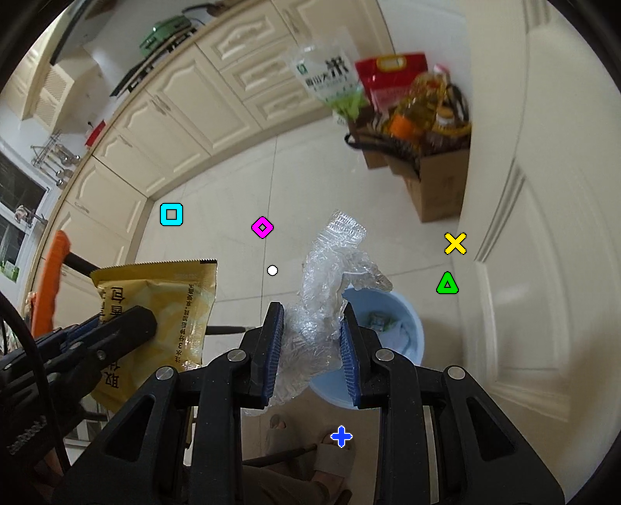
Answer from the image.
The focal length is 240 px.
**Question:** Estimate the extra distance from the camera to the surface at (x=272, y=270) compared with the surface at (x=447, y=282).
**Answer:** 278 mm

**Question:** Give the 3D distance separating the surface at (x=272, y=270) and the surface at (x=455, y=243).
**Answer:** 632 mm

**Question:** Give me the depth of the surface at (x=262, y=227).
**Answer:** 1010 mm

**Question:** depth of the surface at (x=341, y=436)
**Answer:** 538 mm

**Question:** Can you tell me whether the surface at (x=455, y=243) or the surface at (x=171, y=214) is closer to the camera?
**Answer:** the surface at (x=455, y=243)

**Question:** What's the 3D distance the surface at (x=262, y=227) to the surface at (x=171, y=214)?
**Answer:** 882 mm

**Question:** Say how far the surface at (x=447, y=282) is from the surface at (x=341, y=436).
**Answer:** 550 mm

